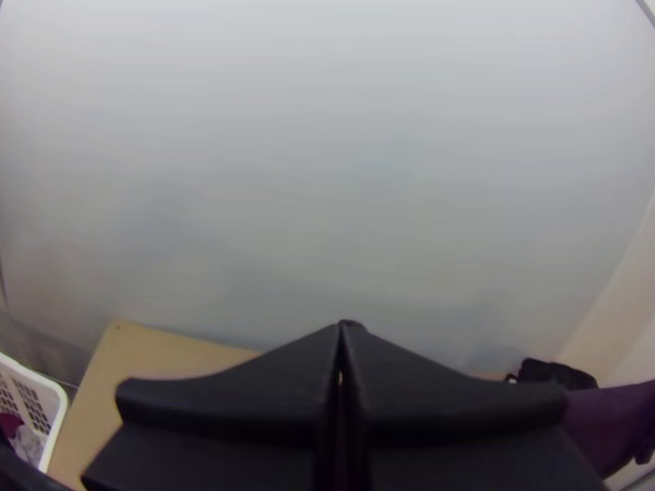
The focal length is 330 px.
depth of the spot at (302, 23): 43.2 cm
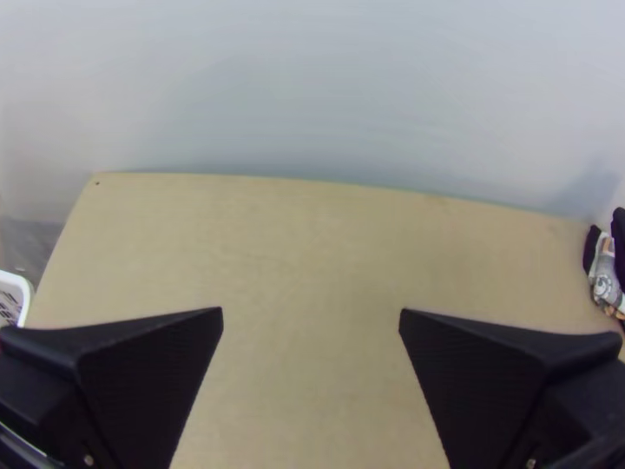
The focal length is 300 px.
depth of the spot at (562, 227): 49.9 cm
